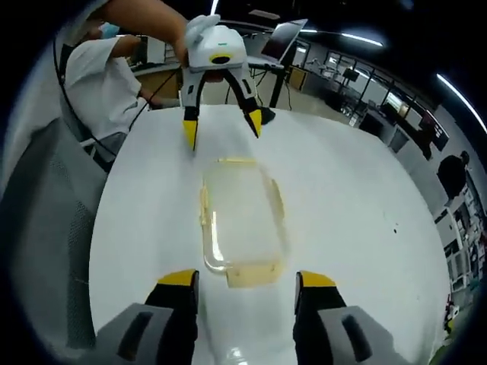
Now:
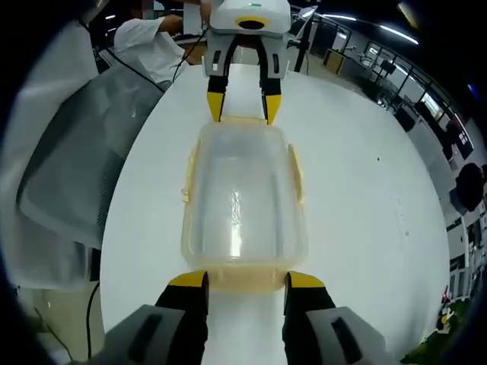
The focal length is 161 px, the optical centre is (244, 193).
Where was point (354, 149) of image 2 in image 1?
[375, 234]
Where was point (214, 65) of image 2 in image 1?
moved
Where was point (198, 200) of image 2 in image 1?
out of view
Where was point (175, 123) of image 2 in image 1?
[130, 272]
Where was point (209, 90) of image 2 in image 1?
moved
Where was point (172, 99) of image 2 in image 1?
[114, 202]
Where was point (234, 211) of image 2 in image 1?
out of view
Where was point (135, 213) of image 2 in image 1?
out of view
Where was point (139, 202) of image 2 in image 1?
out of view
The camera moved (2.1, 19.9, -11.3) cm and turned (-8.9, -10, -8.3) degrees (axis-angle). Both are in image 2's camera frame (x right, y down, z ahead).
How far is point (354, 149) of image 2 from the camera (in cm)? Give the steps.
Same point in image 1: (375, 234)
Lens distortion: too large to triangulate
Depth: about 31.4 cm
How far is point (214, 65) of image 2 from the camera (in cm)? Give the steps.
Same point in image 1: it moved, so can't triangulate
Depth: about 14.5 cm
